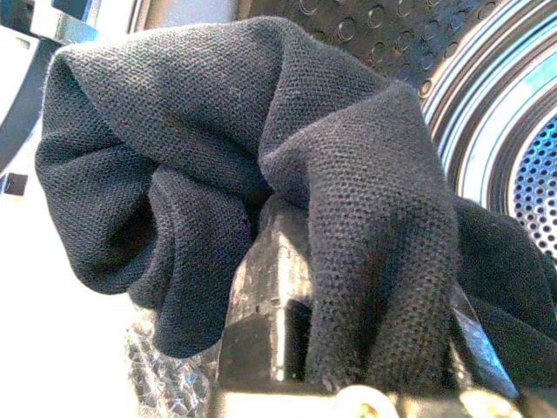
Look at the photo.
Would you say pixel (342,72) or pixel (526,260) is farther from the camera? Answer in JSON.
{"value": "pixel (526,260)"}
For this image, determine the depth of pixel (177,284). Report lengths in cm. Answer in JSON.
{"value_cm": 7.4}
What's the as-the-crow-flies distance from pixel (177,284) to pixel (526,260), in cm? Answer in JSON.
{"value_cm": 9.5}
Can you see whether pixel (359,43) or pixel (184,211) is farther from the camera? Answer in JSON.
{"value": "pixel (359,43)"}
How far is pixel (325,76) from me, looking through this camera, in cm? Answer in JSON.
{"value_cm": 7.1}
